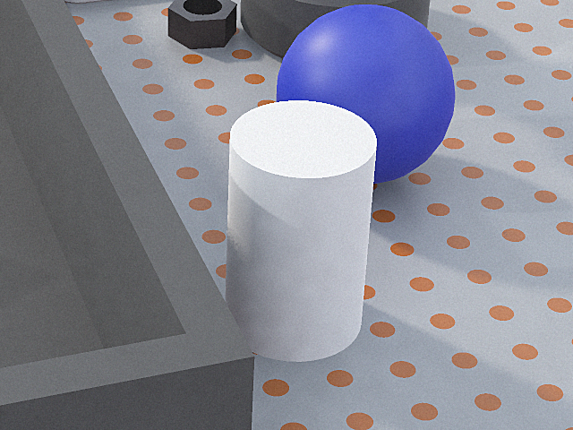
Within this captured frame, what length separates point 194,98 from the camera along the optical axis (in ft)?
2.26

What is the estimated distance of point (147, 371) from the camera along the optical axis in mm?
430

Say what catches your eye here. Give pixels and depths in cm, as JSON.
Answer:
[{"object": "nut", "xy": [202, 22], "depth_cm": 71.6}]

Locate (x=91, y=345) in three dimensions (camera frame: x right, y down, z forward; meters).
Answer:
(-0.063, 0.042, 0.552)

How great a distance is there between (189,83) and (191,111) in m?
0.02

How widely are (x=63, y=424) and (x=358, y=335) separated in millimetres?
161

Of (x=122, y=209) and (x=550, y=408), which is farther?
(x=550, y=408)

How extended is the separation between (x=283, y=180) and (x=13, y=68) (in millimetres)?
156

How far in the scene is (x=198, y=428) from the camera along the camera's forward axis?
44.4 cm

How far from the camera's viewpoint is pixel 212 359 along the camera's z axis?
17.11 inches

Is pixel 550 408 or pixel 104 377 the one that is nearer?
pixel 104 377

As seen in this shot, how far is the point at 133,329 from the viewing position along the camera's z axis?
503 mm

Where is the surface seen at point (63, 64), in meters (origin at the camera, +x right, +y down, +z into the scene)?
(-0.072, -0.049, 0.555)

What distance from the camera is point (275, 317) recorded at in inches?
21.45

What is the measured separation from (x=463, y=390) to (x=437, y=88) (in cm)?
11.9

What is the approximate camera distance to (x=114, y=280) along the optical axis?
20.41 inches

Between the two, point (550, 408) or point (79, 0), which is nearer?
point (550, 408)

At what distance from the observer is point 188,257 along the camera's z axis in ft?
1.54
